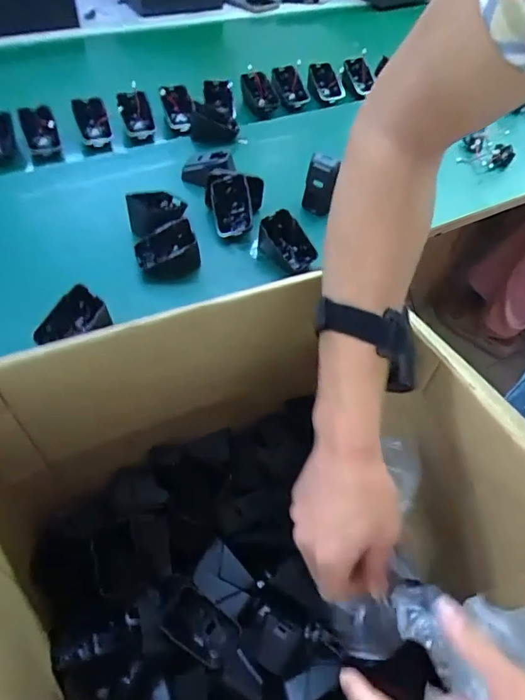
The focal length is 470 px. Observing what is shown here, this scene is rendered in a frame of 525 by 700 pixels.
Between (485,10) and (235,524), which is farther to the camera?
(235,524)

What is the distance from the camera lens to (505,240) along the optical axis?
4.188 ft

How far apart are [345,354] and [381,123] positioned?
0.518 ft

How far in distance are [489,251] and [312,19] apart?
744 mm

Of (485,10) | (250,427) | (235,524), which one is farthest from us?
(250,427)

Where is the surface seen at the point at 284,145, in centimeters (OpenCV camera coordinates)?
(3.3, -30.1, 69.2)

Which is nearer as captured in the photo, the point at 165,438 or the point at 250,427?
the point at 165,438

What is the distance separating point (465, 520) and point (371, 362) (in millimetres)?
230

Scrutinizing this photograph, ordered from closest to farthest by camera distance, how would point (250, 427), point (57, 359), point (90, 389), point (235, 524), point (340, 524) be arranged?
point (340, 524)
point (57, 359)
point (90, 389)
point (235, 524)
point (250, 427)

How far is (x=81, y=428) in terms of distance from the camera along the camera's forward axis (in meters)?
0.436

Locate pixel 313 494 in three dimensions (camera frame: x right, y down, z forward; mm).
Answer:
(38, 106, 345)

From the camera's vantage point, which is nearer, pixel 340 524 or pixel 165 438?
pixel 340 524

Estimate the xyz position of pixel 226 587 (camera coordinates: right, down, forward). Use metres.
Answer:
(-0.036, 0.234, 0.464)

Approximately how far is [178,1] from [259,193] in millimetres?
688

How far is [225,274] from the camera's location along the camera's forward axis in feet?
1.770

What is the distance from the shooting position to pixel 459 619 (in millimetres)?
306

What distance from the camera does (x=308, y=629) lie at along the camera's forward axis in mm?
479

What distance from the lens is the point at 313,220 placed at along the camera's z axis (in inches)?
23.55

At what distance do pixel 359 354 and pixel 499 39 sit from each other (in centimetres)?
18.8

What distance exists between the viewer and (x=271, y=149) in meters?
0.684

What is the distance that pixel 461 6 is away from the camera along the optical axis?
244 millimetres

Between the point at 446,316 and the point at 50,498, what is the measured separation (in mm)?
1258

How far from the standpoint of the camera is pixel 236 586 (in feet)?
1.526
